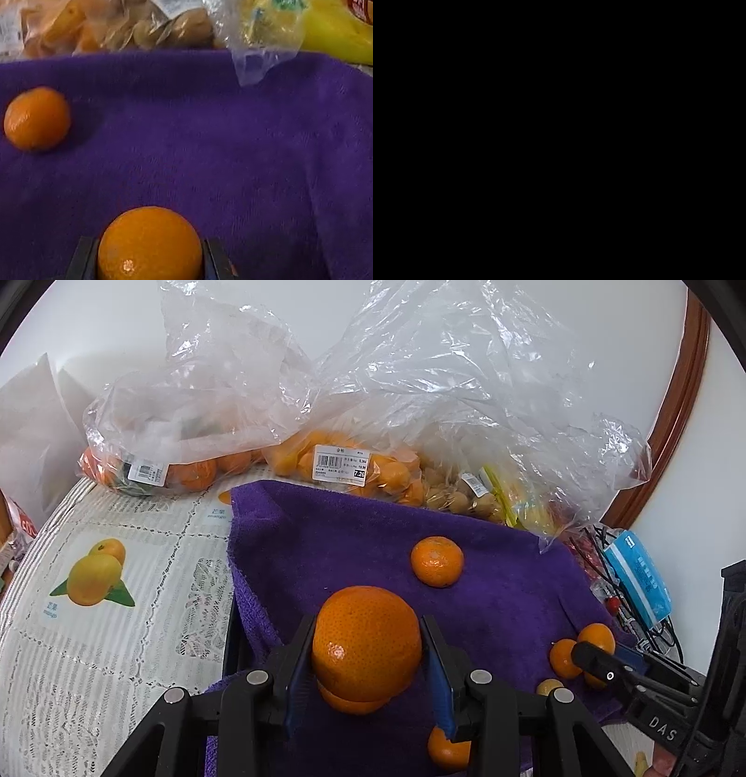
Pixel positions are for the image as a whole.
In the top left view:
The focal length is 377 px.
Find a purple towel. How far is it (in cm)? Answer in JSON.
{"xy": [266, 151], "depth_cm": 20.5}
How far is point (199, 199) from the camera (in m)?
0.190
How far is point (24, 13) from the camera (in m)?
0.291
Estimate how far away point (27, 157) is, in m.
0.230
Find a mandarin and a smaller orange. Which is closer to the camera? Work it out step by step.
Mandarin: pixel (37, 117), depth ≈ 21.4 cm
Smaller orange: pixel (149, 260), depth ≈ 10.0 cm
Comparison: 10.0 < 21.4
Closer: smaller orange
